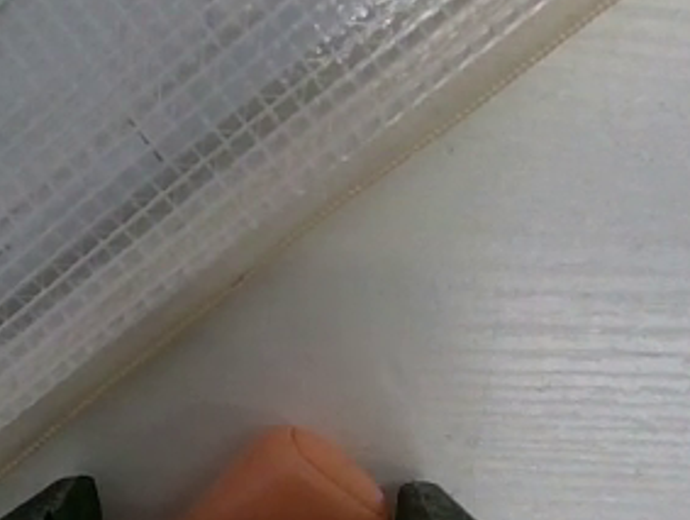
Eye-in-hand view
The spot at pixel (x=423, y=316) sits 14.1 cm from the camera.
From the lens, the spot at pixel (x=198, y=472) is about 14.5 cm away.
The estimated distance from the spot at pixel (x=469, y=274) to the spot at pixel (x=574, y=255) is 1.5 cm.
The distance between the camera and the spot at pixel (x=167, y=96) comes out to 13.1 cm.
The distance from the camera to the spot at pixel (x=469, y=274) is 14.1 cm.
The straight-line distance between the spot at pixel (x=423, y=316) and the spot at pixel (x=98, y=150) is 5.1 cm.
